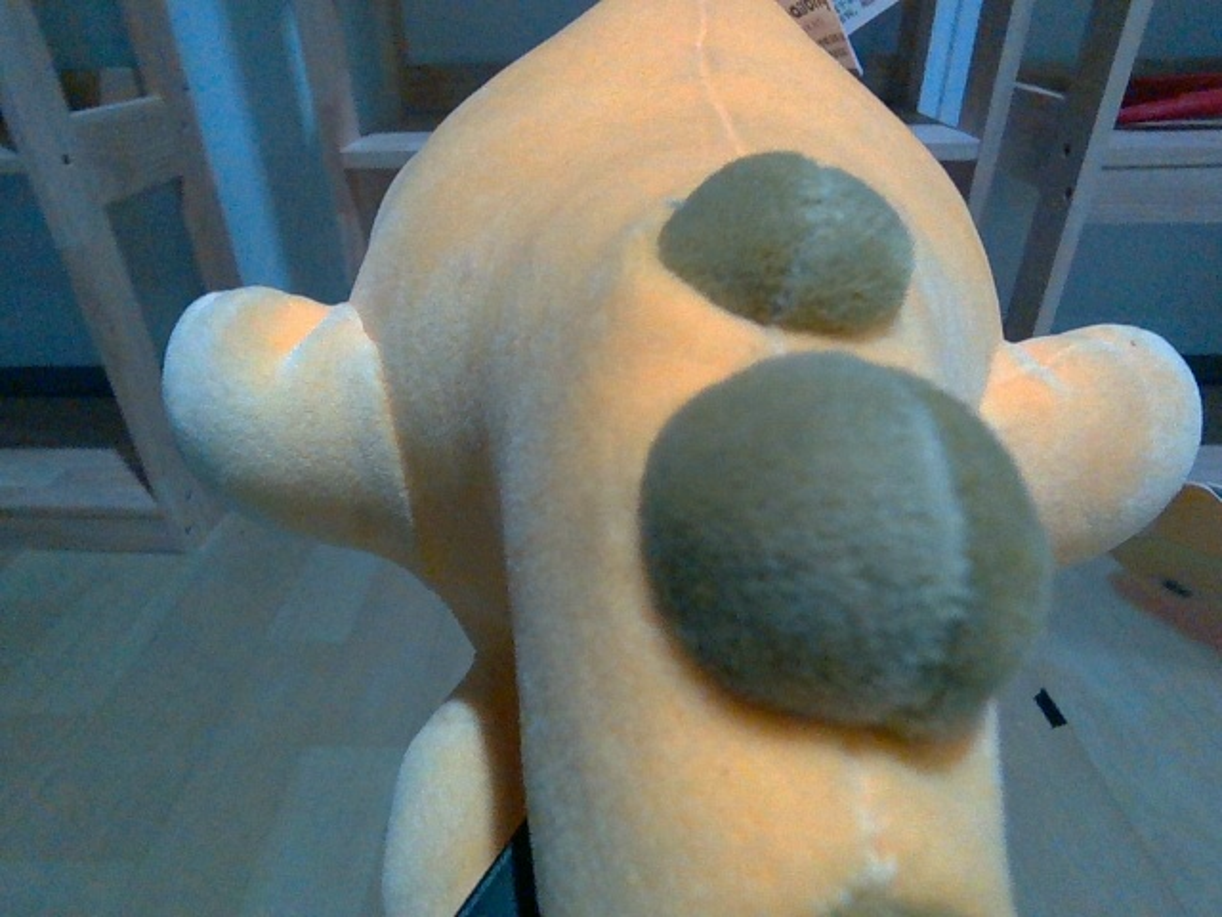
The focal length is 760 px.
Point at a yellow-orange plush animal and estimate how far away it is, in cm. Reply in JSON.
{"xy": [575, 497], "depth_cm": 5.9}
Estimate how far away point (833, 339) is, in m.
0.057
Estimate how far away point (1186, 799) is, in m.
0.665
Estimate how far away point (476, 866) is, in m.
0.100
